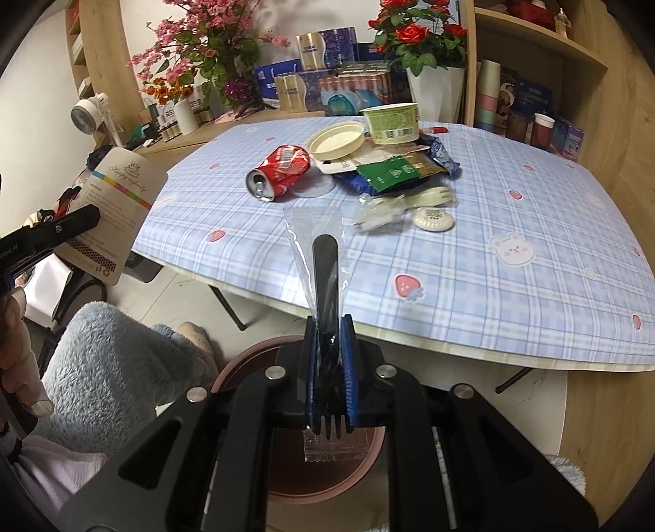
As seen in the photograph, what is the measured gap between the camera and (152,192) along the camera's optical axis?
17.7 centimetres

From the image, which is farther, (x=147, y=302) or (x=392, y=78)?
(x=147, y=302)

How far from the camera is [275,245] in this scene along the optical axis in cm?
29.9

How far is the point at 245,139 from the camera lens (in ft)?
2.074

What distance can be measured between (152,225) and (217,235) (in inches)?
7.33

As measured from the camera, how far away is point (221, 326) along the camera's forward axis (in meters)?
0.806

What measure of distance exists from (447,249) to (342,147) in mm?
189

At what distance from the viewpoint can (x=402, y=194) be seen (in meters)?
0.309

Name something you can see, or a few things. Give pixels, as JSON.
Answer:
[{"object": "clear wrapper", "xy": [326, 262]}, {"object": "white fan", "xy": [88, 115]}]

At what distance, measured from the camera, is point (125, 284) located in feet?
3.372

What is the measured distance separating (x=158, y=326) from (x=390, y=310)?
0.519 metres

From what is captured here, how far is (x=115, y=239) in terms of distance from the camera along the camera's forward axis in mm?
149

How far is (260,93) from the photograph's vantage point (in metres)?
0.972

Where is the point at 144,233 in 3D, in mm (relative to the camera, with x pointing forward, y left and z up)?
(391, 353, 57)

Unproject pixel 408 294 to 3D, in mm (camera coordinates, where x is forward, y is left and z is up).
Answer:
(231, -77, -30)

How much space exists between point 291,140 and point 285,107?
487mm

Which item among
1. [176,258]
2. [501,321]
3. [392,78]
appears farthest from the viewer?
[392,78]

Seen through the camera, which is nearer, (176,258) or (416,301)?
(416,301)
